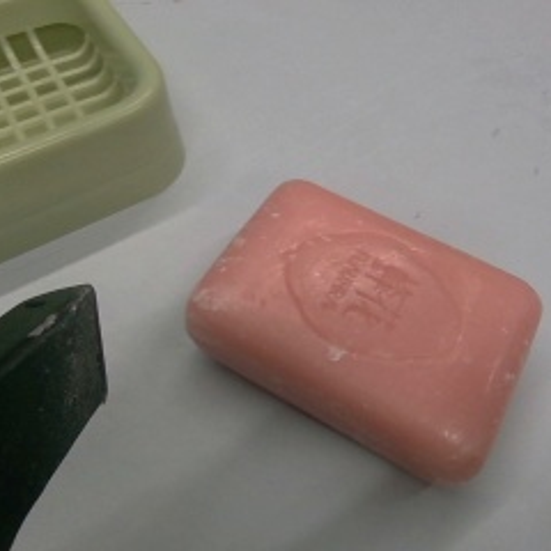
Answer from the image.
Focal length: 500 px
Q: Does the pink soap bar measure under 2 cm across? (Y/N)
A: N.
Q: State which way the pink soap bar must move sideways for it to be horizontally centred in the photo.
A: Left.
